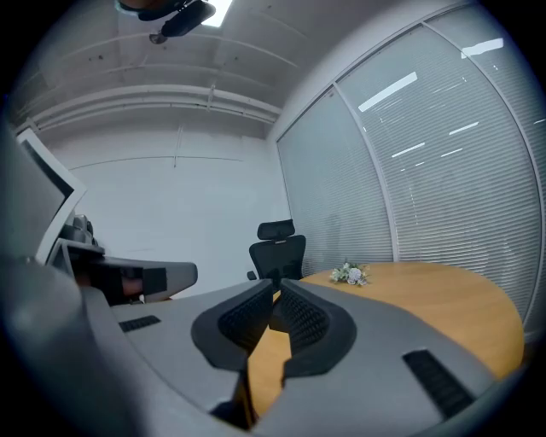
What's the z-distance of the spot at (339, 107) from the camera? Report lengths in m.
Around 0.848 m.
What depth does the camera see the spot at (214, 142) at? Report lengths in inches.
Around 57.8 in.
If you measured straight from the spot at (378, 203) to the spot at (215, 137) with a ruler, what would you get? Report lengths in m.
Around 1.962 m.
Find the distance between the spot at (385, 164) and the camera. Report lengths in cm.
Around 66.7 cm.
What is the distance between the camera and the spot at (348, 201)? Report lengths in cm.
Around 93.7 cm.
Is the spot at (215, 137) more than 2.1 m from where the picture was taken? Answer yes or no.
No.
